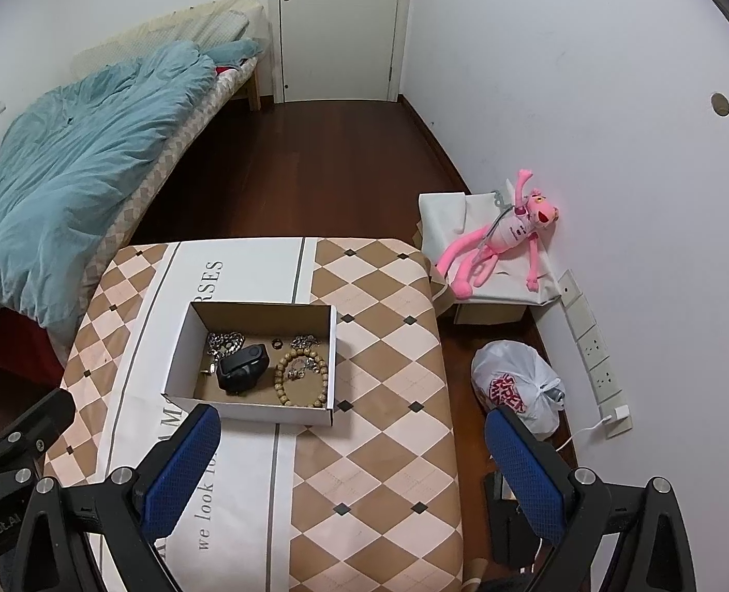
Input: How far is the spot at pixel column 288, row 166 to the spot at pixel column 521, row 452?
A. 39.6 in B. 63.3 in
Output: B.
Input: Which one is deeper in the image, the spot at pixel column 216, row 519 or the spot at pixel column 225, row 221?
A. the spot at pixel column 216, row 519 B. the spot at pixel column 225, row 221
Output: B.
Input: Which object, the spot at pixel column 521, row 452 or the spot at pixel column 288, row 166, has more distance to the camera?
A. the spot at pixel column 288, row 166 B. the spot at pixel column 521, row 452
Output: A.
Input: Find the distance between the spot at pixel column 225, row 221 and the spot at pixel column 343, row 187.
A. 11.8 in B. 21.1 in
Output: B.
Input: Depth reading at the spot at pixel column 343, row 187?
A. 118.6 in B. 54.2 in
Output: B.
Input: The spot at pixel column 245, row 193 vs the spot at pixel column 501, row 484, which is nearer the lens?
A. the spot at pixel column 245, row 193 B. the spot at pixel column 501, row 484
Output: B.
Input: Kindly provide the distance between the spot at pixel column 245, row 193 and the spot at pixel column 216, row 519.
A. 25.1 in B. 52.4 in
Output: B.
